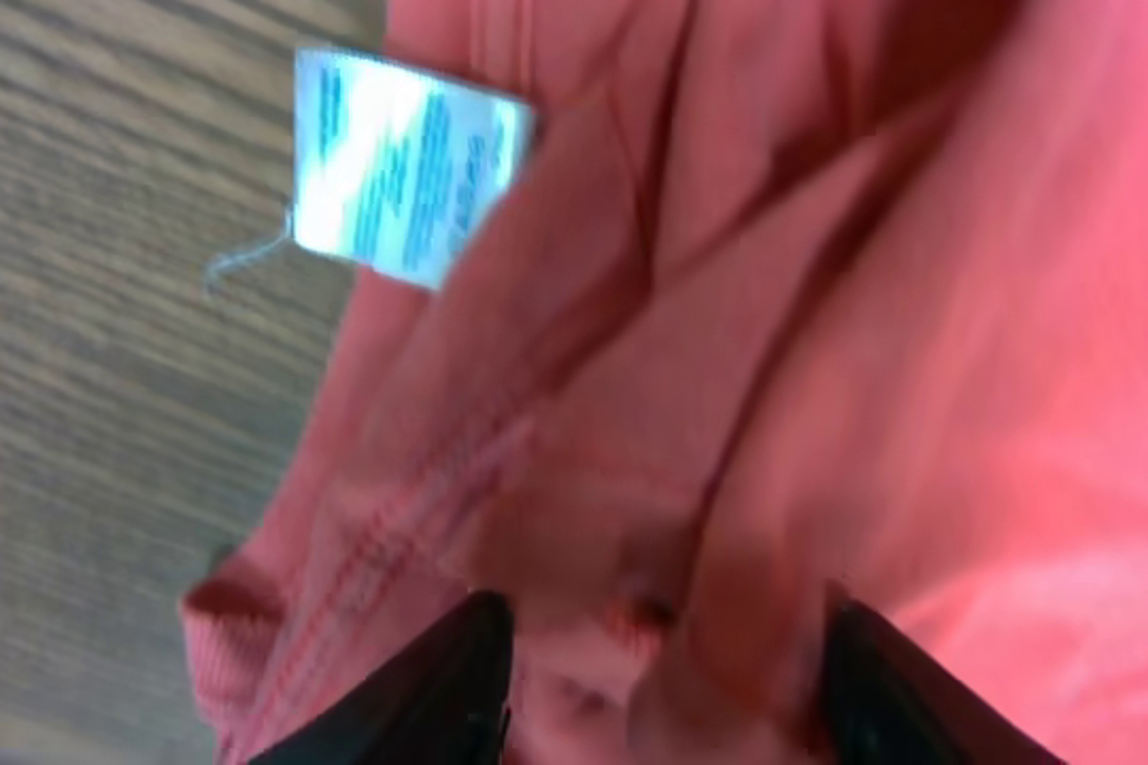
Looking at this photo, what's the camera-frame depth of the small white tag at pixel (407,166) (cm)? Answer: It's roughly 11 centimetres from the lens.
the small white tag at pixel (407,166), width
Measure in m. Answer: The small white tag at pixel (407,166): about 0.03 metres.
